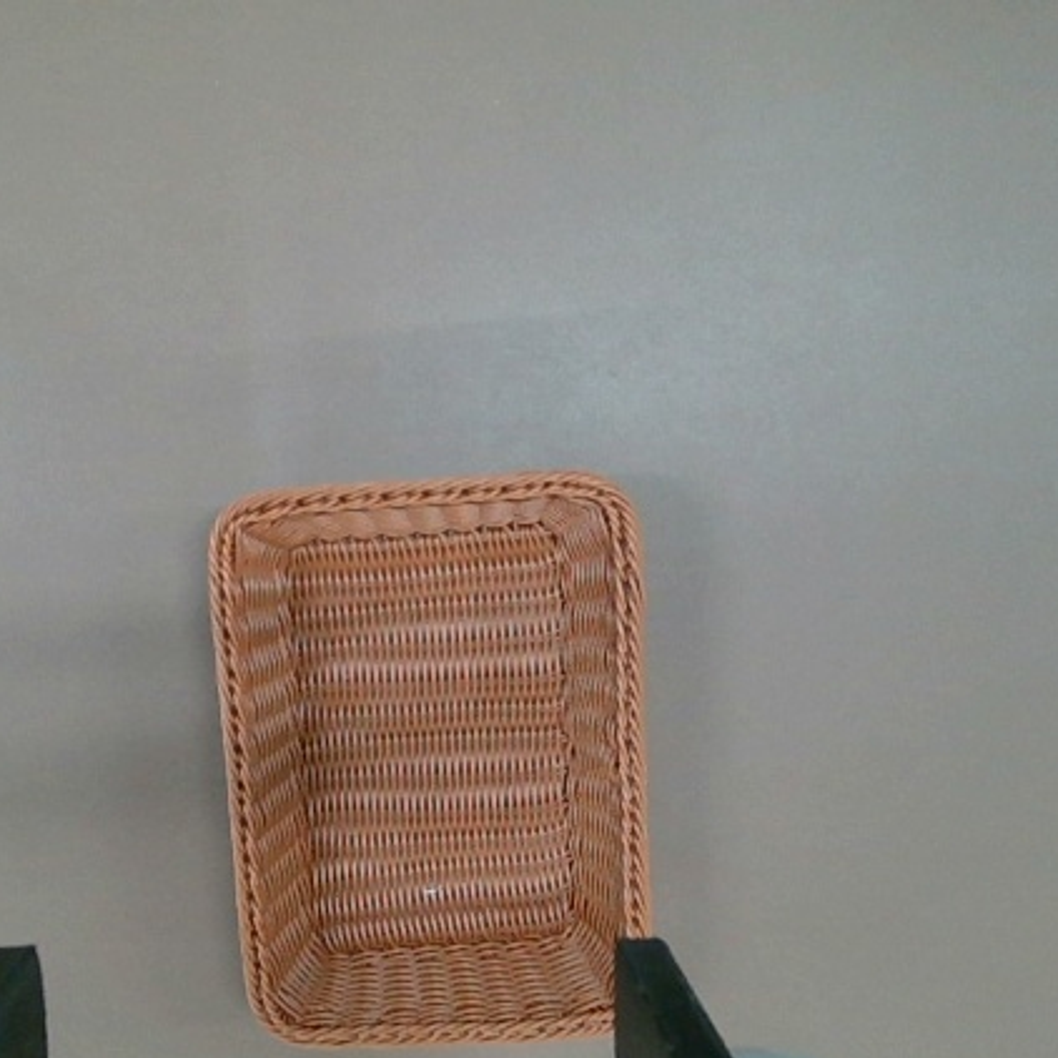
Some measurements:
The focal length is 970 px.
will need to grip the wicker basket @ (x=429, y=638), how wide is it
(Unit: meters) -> 0.241 m
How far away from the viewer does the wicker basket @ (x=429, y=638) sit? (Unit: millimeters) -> 602 mm
